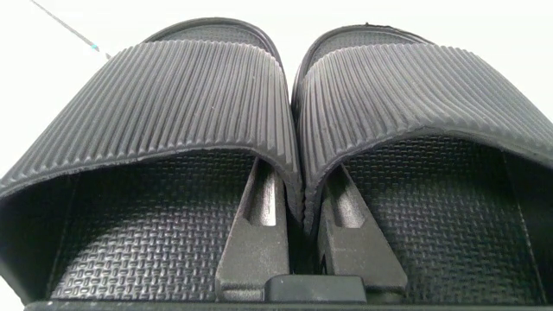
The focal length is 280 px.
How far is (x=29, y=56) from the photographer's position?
4.912ft

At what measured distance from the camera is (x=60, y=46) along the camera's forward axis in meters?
1.54

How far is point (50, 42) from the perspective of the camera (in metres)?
1.54

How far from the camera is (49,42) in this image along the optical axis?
154.5cm

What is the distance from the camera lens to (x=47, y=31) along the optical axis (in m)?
1.58

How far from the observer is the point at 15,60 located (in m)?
1.48

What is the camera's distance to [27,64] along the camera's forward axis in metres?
1.48
